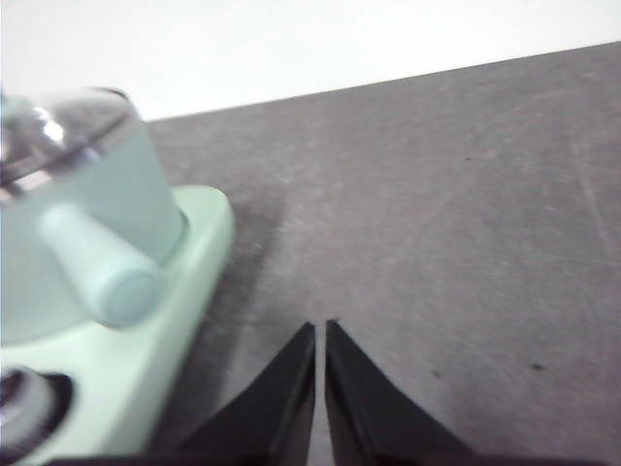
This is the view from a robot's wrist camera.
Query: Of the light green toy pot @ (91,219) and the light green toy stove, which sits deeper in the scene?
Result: The light green toy pot
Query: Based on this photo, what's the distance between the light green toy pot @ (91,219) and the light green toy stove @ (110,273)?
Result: 6.7 cm
